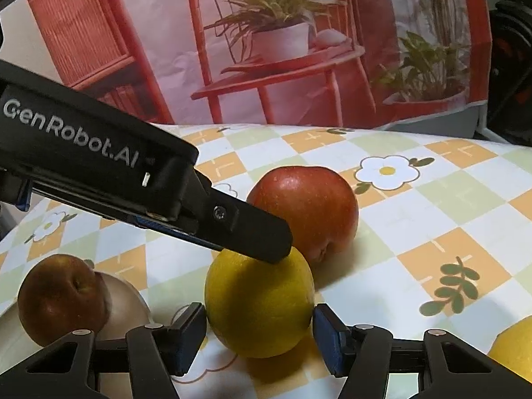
Which way, right or left in the camera view, would the yellow lemon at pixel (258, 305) need to slide to close the horizontal gap with the dark red apple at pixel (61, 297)? Format: JSON
Answer:
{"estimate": "left"}
Which way would you flick the yellow lemon, left or right from the camera's view, to shrink its gap to the dark red apple? Format: JSON
Answer:
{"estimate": "left"}
